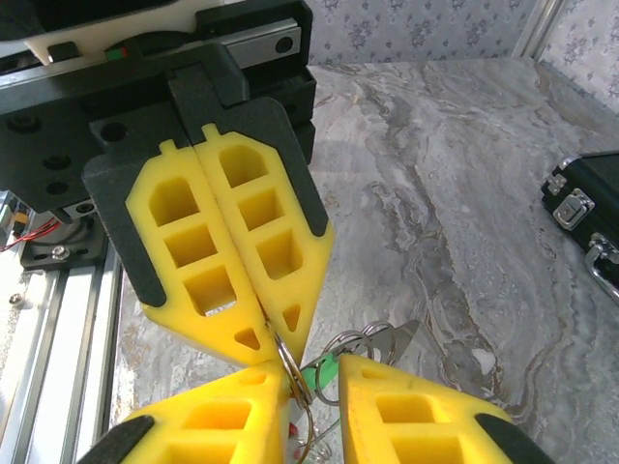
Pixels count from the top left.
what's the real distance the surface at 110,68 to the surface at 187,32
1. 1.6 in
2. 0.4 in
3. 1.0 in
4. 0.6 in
3
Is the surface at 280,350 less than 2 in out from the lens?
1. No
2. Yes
1
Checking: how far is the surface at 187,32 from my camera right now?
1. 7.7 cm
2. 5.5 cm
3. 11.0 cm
3
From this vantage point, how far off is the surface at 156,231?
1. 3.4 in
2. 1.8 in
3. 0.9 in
1
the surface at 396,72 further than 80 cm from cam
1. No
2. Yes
1
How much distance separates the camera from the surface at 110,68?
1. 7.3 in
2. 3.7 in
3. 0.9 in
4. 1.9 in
2
